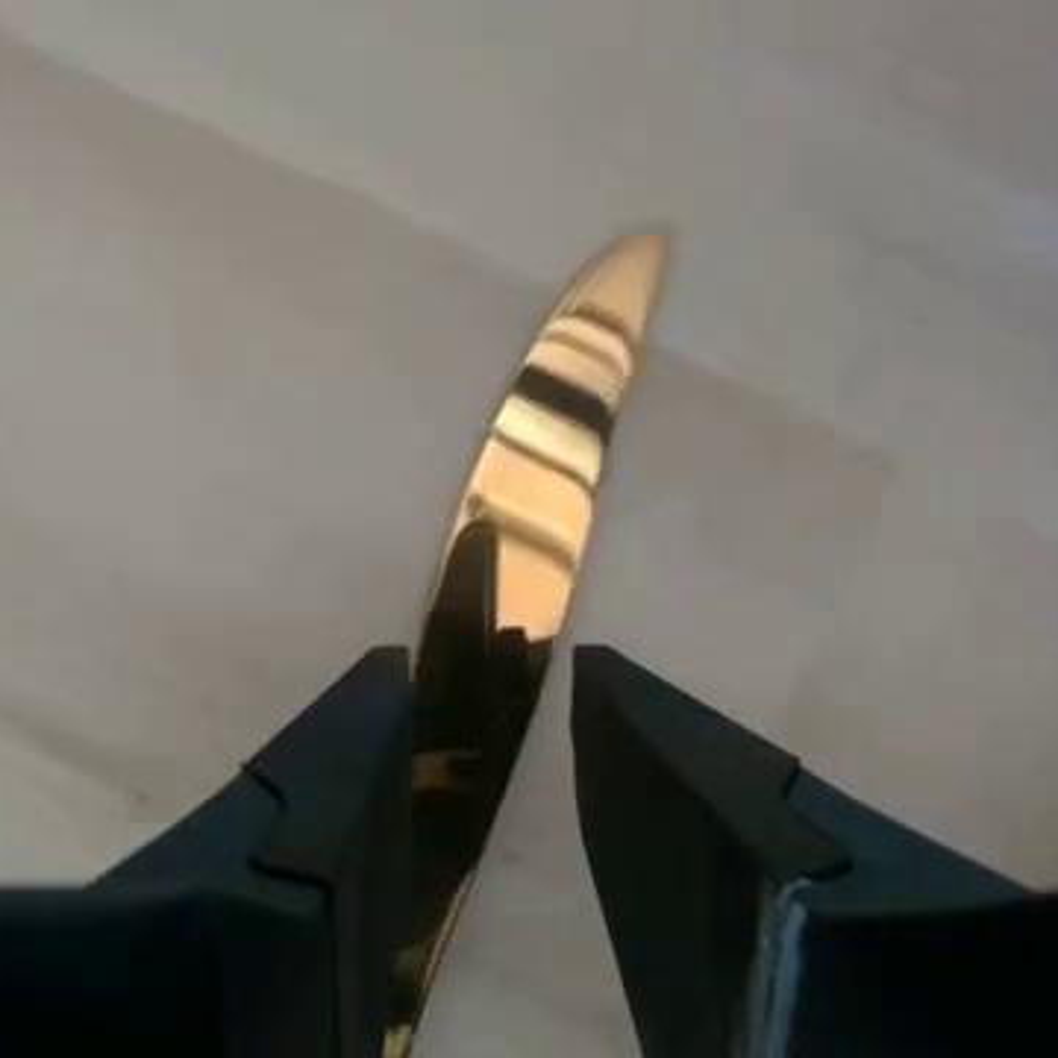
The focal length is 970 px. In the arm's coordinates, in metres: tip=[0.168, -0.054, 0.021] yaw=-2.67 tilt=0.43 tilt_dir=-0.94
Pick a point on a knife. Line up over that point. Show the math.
Knife: at (533, 504)
Spot straight below the gripper: (500, 669)
Error right in the picture: about 0.005 m
Error up in the picture: about 0.025 m
Picture right, in the arm's axes = (cos(yaw), sin(yaw)) = (cos(-2.67), sin(-2.67)) = (-0.891, -0.454)
Picture up, in the arm's axes = (-sin(yaw), cos(yaw)) = (0.454, -0.891)
Move = error right * picture right + error up * picture up = 0.005 * (-0.891, -0.454) + 0.025 * (0.454, -0.891) = (0.007, -0.025) m
New position = tip + move = (0.168, -0.054) + (0.007, -0.025) = (0.175, -0.079) m
Length of the move = sqrt(0.007^2 + (-0.025)^2) = 0.026 m
Lined up before moving (within 0.02 m)? 0.026 >= 0.02, so no
